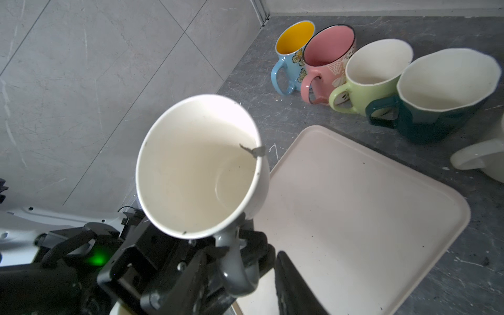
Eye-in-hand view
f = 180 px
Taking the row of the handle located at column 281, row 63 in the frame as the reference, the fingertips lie below it.
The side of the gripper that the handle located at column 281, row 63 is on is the right.
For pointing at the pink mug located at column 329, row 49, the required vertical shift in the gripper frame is up.
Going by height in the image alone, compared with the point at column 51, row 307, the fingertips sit higher.
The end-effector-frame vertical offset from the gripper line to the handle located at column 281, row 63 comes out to 3.3in up.
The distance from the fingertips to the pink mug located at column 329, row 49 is 15.8in.
